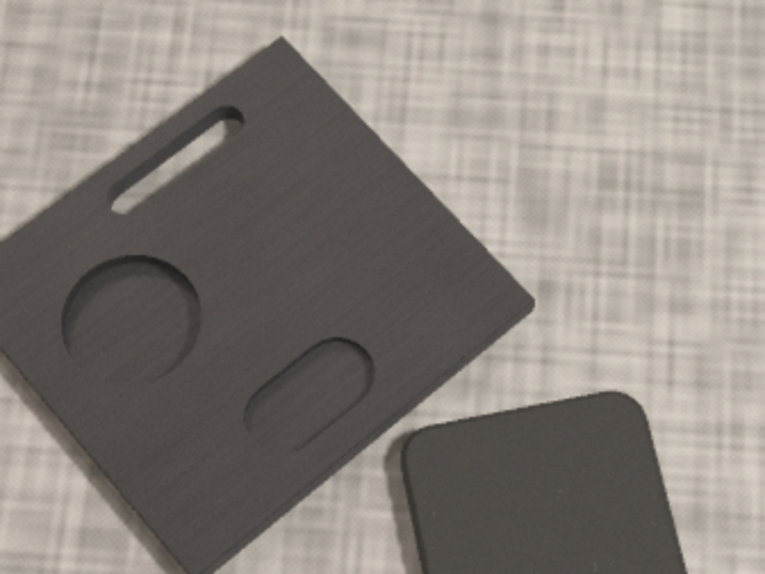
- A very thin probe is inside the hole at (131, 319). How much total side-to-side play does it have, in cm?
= 4.1
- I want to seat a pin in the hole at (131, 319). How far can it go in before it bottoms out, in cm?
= 0.6
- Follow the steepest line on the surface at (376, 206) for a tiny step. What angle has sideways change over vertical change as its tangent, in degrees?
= 90
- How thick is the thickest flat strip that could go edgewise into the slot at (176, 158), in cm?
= 1.1
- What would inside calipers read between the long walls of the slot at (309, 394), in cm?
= 2.2
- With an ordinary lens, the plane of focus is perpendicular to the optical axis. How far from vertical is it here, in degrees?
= 67
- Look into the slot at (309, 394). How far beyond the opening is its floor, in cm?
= 0.4
